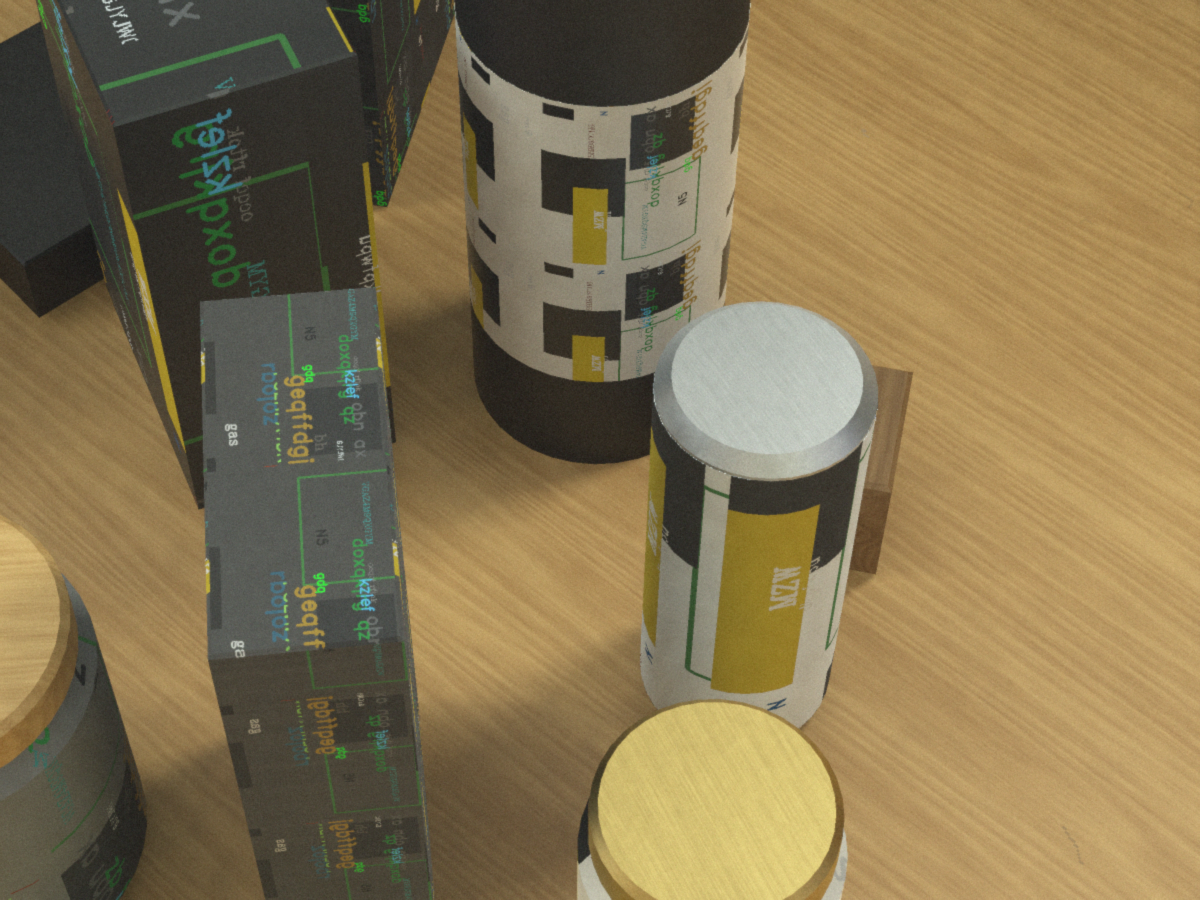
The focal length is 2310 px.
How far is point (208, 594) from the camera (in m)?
0.453
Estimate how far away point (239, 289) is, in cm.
61.5
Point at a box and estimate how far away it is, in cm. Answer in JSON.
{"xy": [213, 170], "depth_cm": 57.7}
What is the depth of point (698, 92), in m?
0.580
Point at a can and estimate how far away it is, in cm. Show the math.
Pixel: (753, 506)
Opposite edges: (648, 496), (856, 524)
Size in the image = √((856 − 648)² + (524 − 496)²) = 210 px
True size ≈ 5.1 cm
Distance from the camera = focal length × true size / size in the image = 2310 × 5.1 / 210 = 56.1 cm
